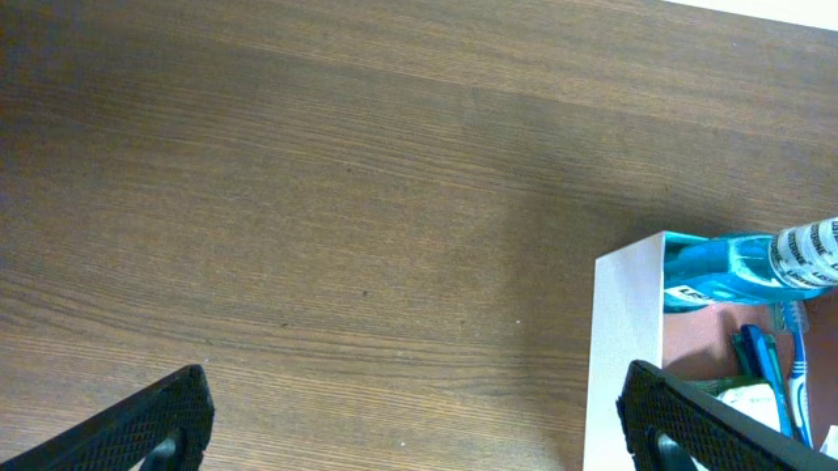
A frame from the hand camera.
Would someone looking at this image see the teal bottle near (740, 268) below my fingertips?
No.
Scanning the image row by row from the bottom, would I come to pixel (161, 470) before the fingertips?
Yes.
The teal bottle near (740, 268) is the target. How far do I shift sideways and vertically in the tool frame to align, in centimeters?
Right by 17.7cm, down by 4.6cm.
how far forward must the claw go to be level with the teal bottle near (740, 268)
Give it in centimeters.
13.0cm.
